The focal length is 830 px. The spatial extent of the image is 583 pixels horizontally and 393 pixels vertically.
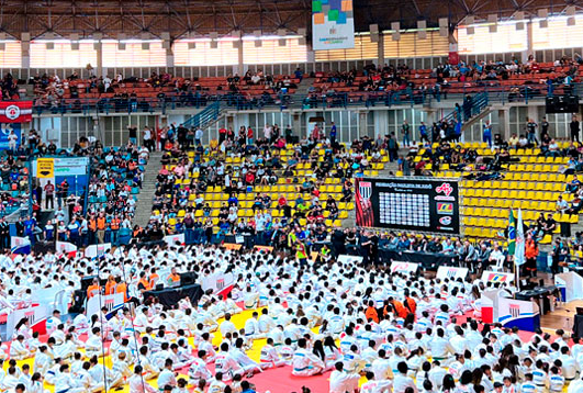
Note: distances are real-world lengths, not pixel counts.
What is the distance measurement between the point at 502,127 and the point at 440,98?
13.0 ft

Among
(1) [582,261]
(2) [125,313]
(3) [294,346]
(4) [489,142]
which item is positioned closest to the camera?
(3) [294,346]

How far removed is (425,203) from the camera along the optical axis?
30.3 metres

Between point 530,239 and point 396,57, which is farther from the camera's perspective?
point 396,57

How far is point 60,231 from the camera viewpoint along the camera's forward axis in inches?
1549

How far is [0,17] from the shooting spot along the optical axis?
5133 centimetres

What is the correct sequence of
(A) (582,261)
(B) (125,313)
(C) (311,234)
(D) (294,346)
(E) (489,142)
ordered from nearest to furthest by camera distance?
(D) (294,346)
(B) (125,313)
(A) (582,261)
(C) (311,234)
(E) (489,142)

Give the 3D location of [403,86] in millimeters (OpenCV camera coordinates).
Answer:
(6617, -6578, 49667)

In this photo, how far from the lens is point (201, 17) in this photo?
5385cm

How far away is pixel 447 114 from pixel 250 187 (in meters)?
12.4

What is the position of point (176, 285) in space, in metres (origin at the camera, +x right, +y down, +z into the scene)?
(-3.80, 2.92, 27.37)

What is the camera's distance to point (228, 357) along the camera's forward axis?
19069 millimetres

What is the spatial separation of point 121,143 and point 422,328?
3530cm

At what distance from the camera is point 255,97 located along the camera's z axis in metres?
51.5

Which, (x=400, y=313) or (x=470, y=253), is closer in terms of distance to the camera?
(x=400, y=313)

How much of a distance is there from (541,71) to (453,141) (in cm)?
718

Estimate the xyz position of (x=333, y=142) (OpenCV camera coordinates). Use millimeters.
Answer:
(2312, -3071, 46847)

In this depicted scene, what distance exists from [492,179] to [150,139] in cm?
2102

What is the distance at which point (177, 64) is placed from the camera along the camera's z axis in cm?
5536

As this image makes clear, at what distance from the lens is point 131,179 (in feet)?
153

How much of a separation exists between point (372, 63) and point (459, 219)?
83.0ft

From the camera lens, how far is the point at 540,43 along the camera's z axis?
162ft

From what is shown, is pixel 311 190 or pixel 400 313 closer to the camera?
pixel 400 313
